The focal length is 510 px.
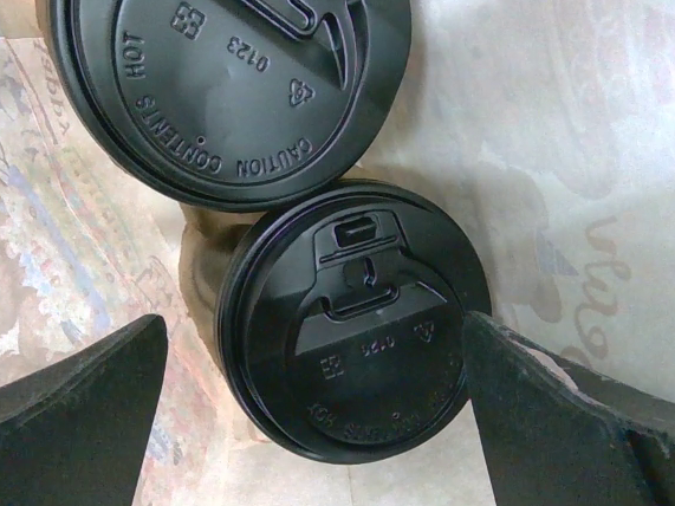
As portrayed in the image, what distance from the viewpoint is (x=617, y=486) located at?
7.3 cm

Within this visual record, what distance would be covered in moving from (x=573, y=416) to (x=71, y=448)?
8.7 centimetres

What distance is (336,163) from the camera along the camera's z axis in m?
0.169

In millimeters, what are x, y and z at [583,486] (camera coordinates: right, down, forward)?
(39, 37, 82)

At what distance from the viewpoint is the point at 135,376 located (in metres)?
0.120

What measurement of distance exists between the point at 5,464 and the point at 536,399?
0.090 meters

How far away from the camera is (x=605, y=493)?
2.98 inches

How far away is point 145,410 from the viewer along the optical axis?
0.128 metres

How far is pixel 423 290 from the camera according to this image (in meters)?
0.174

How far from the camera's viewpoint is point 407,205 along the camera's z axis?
0.556ft

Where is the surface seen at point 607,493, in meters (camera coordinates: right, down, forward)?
(0.040, 0.035, 0.076)

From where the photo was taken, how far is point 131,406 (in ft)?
0.385

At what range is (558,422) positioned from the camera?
9.0 cm

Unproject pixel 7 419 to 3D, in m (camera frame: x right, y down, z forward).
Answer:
(-0.049, 0.025, 0.073)

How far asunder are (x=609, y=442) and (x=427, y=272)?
0.334 feet

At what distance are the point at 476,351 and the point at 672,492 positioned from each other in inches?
2.84
